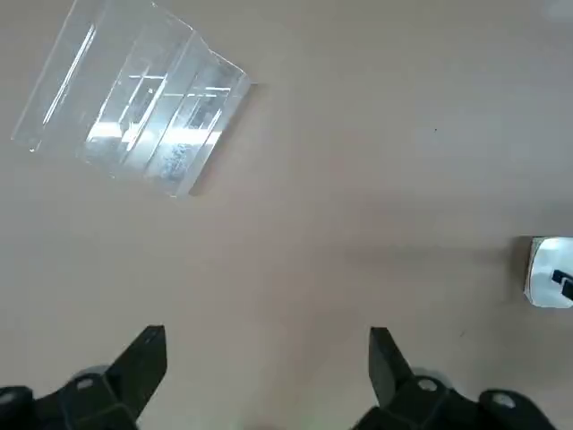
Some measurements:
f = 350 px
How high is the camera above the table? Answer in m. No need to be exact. 0.64 m
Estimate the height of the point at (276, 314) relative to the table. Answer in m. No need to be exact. 0.00 m
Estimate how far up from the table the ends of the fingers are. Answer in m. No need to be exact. 0.49 m
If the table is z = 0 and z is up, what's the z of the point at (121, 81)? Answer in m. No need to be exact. 0.02 m
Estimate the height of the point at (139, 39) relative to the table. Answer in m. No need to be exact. 0.02 m
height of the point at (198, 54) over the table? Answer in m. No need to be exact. 0.02 m
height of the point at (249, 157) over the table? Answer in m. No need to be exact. 0.00 m
